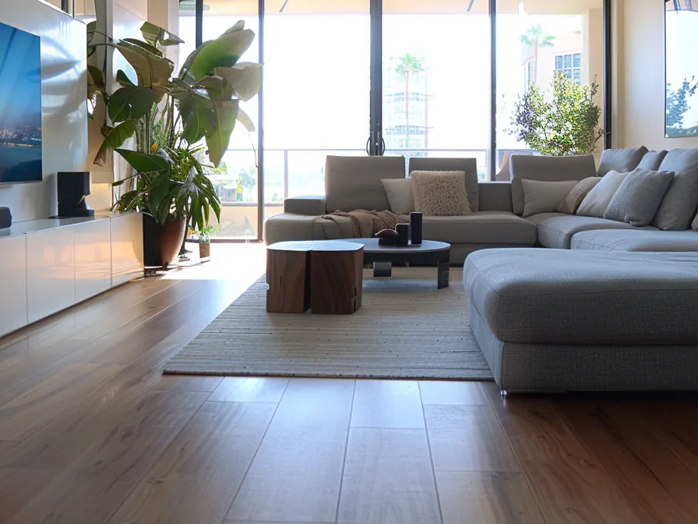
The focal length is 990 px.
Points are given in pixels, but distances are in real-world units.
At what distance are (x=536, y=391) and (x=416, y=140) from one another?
6.22 m

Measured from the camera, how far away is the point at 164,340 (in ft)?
12.3

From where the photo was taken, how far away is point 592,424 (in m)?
2.48

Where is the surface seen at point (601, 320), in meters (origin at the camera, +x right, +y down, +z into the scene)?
(0.68, 0.16, 2.61)

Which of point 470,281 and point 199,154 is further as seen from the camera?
point 199,154

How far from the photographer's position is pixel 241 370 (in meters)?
3.13

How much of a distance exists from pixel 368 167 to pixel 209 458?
507 centimetres

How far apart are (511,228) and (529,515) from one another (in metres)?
4.65

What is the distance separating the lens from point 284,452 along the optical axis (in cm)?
225

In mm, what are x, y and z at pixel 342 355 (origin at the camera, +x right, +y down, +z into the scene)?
(-22, 321, 3403)

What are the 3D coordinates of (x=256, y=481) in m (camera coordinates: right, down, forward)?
(-0.19, 0.45, 2.04)

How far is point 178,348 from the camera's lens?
3.56 meters

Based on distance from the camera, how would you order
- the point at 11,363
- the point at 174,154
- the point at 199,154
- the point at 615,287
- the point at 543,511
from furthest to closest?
the point at 199,154, the point at 174,154, the point at 11,363, the point at 615,287, the point at 543,511

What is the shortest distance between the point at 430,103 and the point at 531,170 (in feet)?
6.10

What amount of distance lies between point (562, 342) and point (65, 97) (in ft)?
11.4

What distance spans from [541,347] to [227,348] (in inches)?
49.5

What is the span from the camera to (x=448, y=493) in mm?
1960

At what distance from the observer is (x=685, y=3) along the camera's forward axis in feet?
22.4

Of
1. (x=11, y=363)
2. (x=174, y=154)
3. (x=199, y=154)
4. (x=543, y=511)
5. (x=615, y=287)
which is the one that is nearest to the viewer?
(x=543, y=511)

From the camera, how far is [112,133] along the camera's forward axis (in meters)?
5.98

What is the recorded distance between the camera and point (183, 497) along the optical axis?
6.36 ft

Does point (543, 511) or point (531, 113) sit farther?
point (531, 113)

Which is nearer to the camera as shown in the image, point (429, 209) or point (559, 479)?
point (559, 479)
